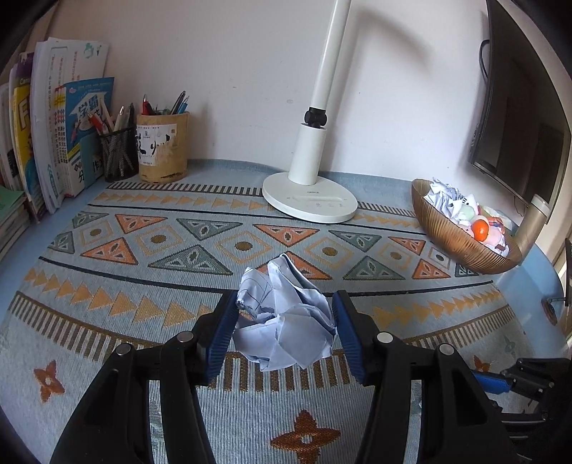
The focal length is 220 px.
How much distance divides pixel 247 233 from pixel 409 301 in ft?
0.665

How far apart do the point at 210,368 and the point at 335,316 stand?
0.064 metres

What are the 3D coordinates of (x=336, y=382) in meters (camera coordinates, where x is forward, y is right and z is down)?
(0.132, 0.039, 0.104)

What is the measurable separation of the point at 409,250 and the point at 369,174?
22.4cm

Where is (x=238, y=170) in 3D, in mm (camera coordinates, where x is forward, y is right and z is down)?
(407, -87, -132)

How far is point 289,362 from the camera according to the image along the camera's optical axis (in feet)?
0.309

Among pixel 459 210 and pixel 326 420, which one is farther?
pixel 459 210

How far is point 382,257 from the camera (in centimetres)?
26.4

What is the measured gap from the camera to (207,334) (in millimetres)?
75

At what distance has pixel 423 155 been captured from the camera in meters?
0.418

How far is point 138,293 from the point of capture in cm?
16.0

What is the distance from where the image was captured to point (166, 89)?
0.987 ft

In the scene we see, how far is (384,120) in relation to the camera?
0.373m

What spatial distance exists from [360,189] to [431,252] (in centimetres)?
20.5

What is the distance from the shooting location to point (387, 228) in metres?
0.331

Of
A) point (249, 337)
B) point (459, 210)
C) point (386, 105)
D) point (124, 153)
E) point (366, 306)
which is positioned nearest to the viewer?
point (249, 337)

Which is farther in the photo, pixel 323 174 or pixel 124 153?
pixel 323 174

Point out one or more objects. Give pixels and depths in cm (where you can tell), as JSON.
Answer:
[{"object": "patterned mat", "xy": [161, 271], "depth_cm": 18.6}, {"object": "dark monitor", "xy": [518, 125]}, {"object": "ribbed wooden bowl", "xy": [447, 232], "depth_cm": 24.5}]
